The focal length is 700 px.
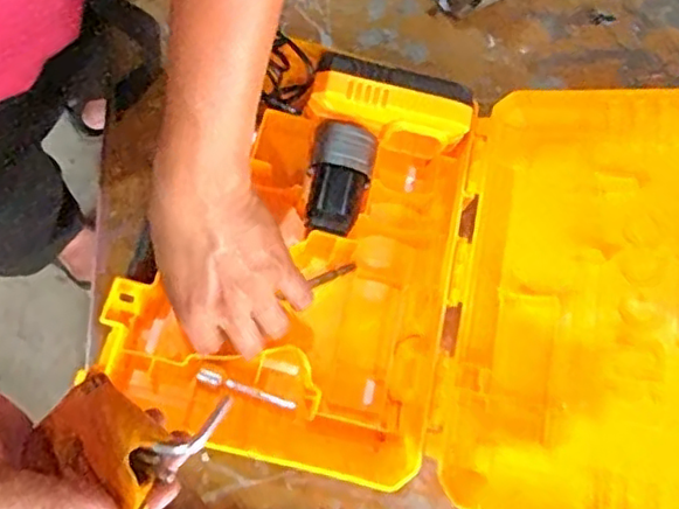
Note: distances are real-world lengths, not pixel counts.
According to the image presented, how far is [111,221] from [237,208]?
0.603ft

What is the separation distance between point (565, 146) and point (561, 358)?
166 mm

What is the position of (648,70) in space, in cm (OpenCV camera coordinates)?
(31.6, -19.0, 69.7)

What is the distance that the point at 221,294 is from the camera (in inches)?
18.27

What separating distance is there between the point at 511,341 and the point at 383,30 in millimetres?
315

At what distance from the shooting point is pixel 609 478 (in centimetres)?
49.1

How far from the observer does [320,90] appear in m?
0.542

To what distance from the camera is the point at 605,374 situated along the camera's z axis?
1.692 ft

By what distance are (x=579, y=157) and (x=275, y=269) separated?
263 millimetres

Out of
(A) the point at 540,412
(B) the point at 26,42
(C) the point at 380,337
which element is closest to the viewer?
(B) the point at 26,42

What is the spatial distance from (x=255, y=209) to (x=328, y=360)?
0.164 meters

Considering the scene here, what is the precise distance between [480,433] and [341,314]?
139mm

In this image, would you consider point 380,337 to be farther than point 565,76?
No

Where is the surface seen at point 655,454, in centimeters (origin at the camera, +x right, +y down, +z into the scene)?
(20.5, 12.5, 48.6)

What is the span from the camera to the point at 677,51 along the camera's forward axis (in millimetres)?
705

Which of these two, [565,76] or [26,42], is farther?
[565,76]

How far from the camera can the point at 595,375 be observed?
0.518 m

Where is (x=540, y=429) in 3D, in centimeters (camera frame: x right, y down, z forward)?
(14.0, 11.6, 51.8)

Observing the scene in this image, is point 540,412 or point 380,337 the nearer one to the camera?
point 540,412

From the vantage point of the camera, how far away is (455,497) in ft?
1.647

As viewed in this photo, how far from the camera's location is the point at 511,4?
67.9cm

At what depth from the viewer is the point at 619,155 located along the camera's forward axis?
1.770ft

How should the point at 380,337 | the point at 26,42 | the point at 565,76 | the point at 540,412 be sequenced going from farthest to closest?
the point at 565,76, the point at 380,337, the point at 540,412, the point at 26,42
